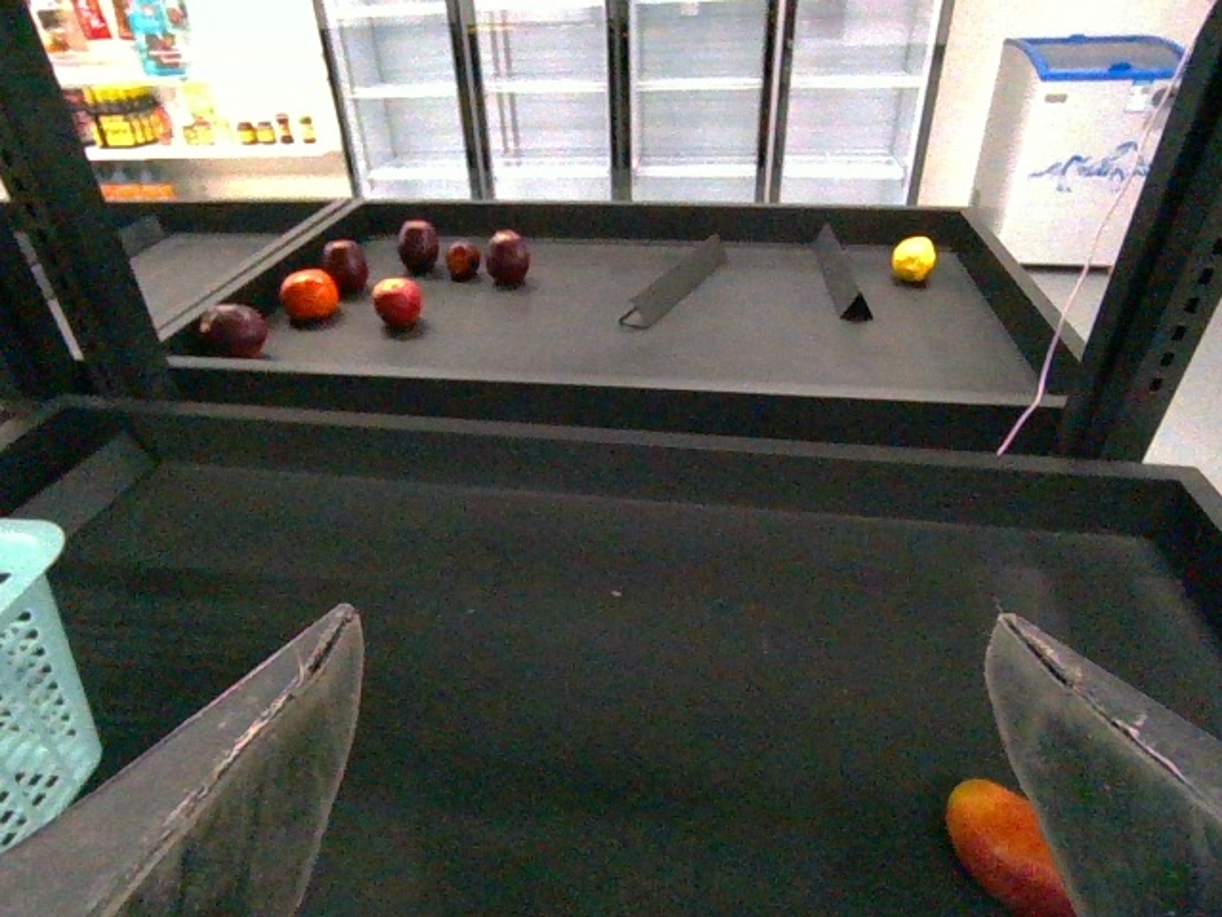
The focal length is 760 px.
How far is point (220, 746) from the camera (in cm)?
7.3
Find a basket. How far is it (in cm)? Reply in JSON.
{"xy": [29, 669], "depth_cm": 46.7}
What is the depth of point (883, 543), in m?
0.765
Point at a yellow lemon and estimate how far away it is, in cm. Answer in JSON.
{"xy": [915, 258], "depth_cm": 132.4}
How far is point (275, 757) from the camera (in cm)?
7.6
